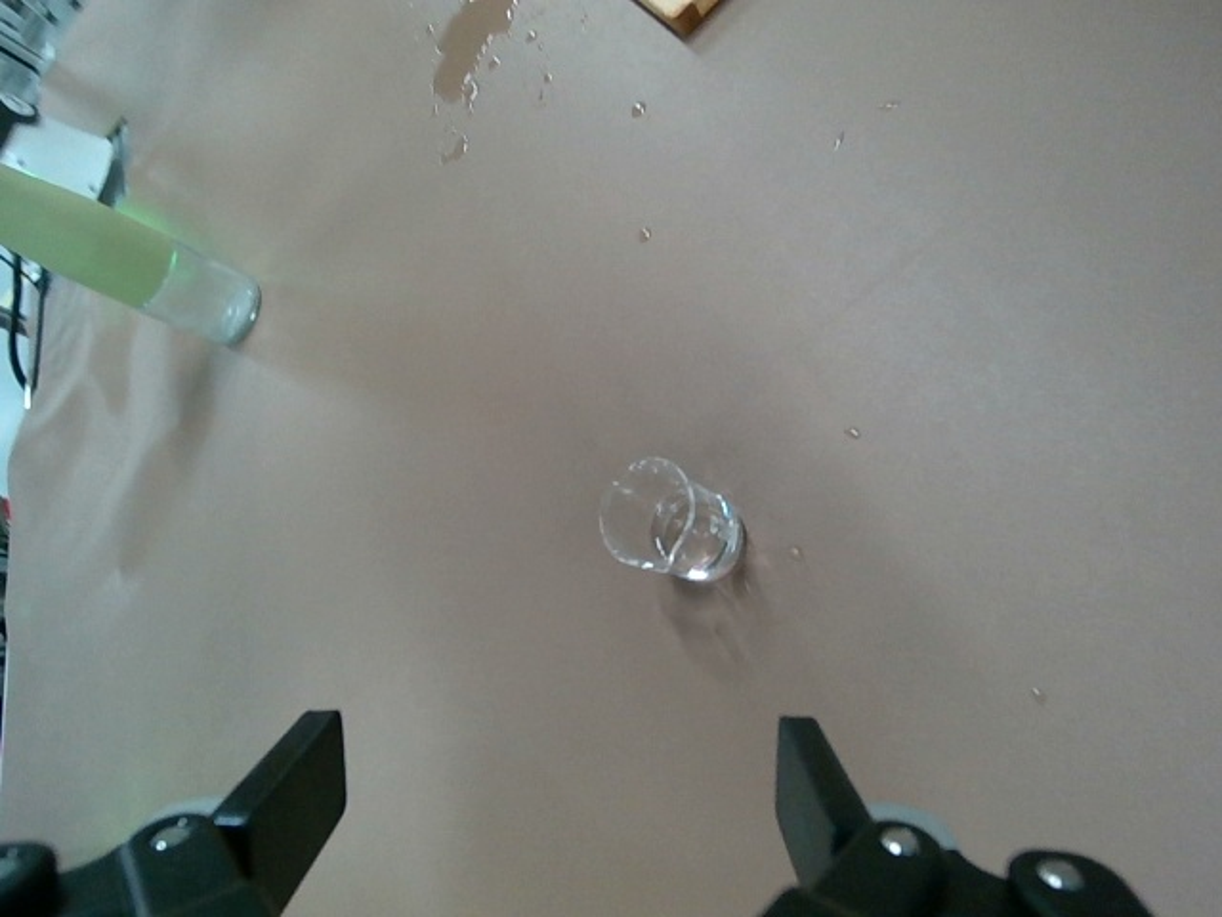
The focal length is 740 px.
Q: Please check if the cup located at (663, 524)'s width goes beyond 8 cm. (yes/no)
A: No.
